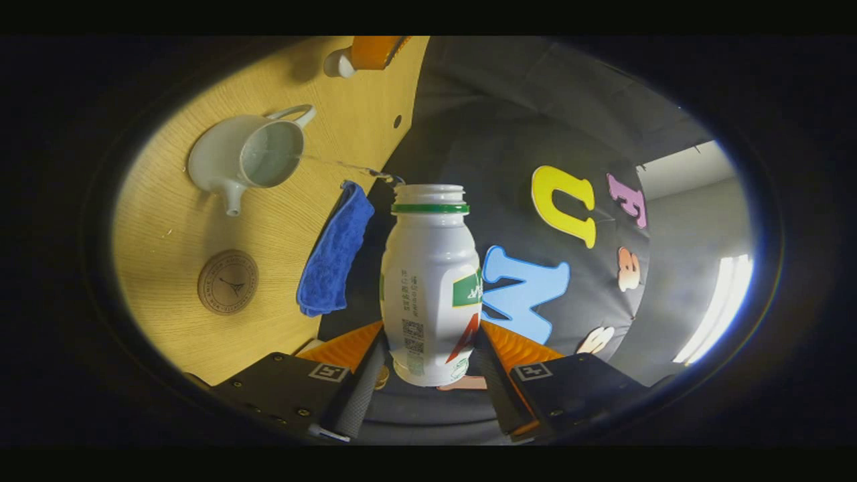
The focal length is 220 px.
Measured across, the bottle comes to 51 mm.
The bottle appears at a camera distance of 96 mm.
